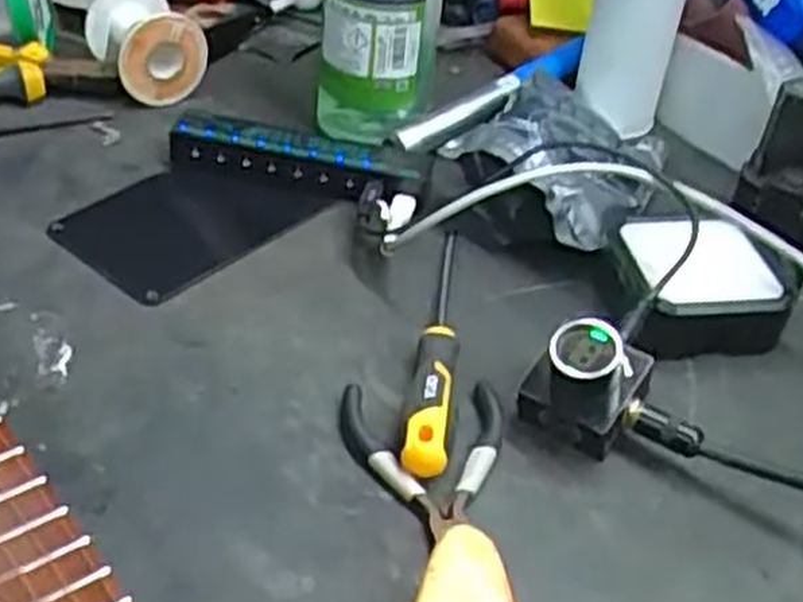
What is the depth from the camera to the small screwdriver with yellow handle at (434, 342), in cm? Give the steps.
Opposite edges: (446, 234), (424, 482)
True span across the view: about 10.9 cm
Span in the image = sqrt((446 - 424)^2 + (482 - 234)^2) = 249 px
Focal length: about 1020 px
Depth = focal length * true span / span in the image = 1020 * 10.9 / 249 = 44.7 cm
